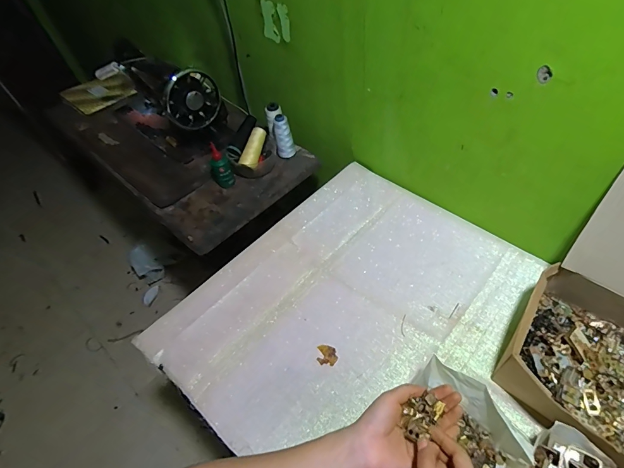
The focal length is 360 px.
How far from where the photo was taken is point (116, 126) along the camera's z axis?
111.7 cm

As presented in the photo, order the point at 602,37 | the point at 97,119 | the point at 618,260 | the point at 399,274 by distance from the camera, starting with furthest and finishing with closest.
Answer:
the point at 97,119 > the point at 399,274 > the point at 618,260 > the point at 602,37

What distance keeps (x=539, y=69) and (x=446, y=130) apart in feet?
0.625

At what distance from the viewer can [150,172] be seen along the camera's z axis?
0.983m

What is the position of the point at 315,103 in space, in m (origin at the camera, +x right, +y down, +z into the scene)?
(0.012, -0.330, 0.914)

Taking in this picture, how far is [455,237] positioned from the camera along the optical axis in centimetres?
72.5

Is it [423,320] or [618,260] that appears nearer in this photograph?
[618,260]

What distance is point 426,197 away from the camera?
81.7 cm

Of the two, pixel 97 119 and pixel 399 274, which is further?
pixel 97 119

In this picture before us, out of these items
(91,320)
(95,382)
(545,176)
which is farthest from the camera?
(91,320)

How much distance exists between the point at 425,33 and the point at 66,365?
5.365 ft

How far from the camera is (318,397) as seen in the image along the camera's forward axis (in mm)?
574

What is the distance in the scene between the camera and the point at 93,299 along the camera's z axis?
5.432ft

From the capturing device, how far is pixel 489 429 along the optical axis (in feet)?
1.568

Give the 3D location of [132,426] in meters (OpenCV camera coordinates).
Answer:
(-0.598, 0.650, 1.280)

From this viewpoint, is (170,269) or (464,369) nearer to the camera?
(464,369)

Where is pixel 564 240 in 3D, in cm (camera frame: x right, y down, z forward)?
(45.7, 1.1, 61.0)

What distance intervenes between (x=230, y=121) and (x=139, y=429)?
105.8 centimetres

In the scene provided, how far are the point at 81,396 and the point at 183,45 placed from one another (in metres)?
1.247

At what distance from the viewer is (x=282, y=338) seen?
65.0 centimetres

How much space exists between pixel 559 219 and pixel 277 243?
1.765 ft

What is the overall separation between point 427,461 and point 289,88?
855 millimetres

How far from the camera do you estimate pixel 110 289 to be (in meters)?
1.662
